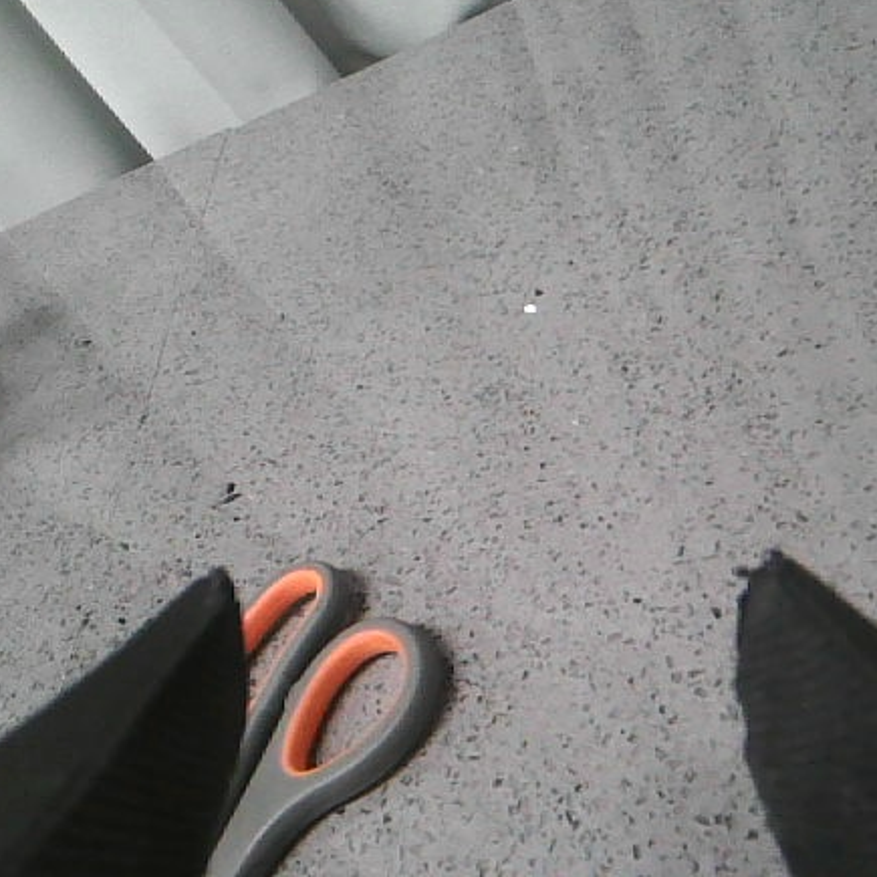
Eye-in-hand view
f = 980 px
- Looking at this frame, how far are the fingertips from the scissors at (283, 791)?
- 161 millimeters
